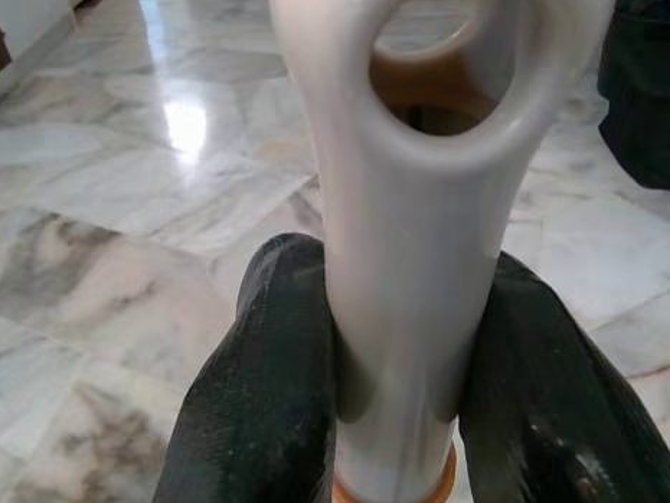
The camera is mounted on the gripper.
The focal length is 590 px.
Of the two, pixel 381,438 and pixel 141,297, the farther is pixel 141,297.
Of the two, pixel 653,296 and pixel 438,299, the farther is pixel 653,296.
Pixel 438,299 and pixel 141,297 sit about 1.201 meters from each other.
